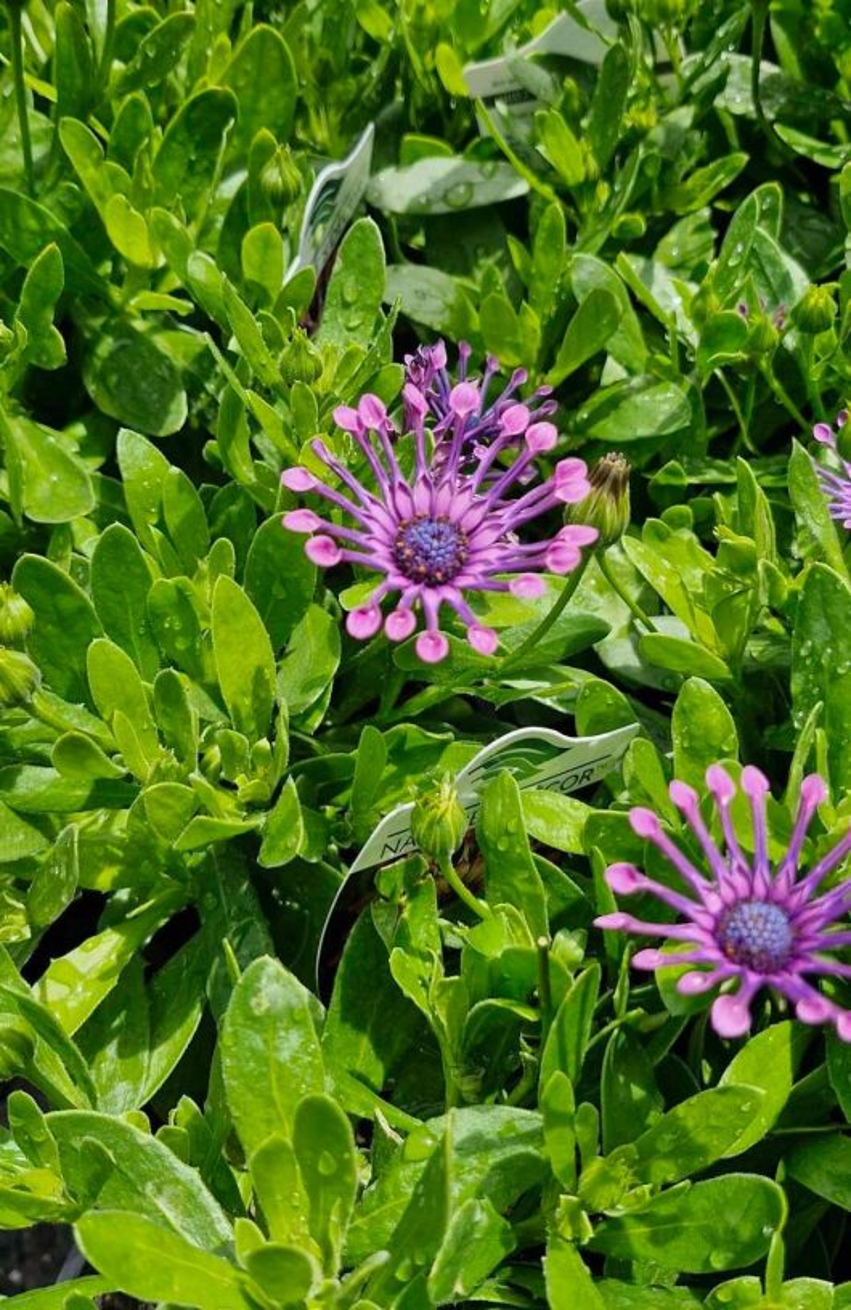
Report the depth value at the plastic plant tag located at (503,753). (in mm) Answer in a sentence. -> The range from the camera to the plastic plant tag located at (503,753) is 405 mm.
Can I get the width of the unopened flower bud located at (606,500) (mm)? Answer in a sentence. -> The width of the unopened flower bud located at (606,500) is 10 mm.
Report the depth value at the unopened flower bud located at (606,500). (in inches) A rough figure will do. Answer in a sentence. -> In this image, the depth of the unopened flower bud located at (606,500) is roughly 15 in.
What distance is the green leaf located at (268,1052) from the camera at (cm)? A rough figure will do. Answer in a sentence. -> The camera is separated from the green leaf located at (268,1052) by 36 cm.
